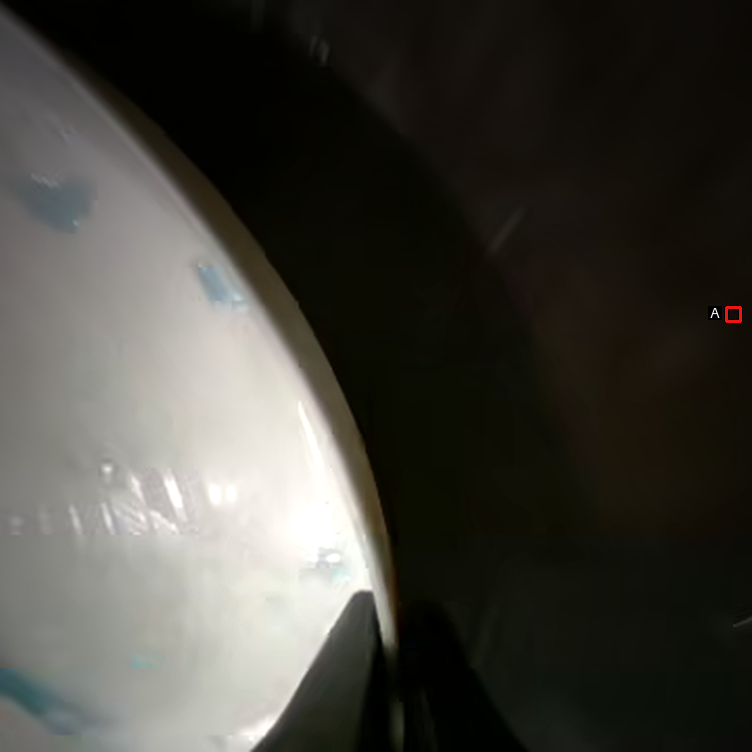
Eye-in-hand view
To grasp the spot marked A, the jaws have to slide right.
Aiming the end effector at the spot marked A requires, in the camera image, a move up.
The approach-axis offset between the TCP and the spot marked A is 1.0 cm.
